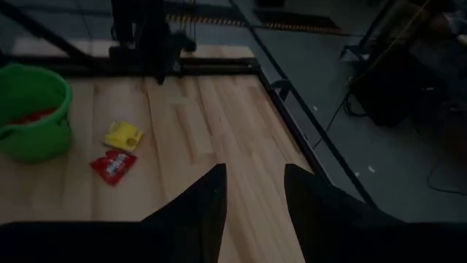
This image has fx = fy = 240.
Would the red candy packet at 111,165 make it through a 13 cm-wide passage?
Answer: yes
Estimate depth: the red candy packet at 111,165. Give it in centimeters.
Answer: about 49.3 cm
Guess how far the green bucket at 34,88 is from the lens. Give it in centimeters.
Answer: about 47.3 cm
